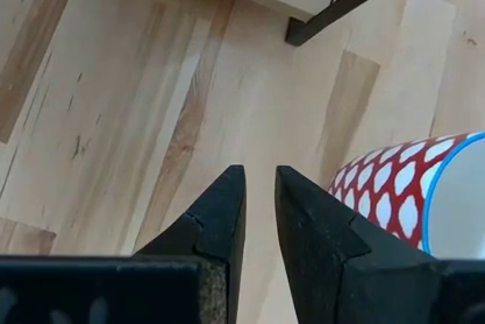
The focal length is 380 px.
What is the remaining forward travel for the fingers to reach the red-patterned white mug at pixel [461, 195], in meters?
Roughly 0.083 meters.
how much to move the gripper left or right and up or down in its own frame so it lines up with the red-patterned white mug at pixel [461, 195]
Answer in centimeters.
Right 11.7 centimeters, then down 5.5 centimeters.
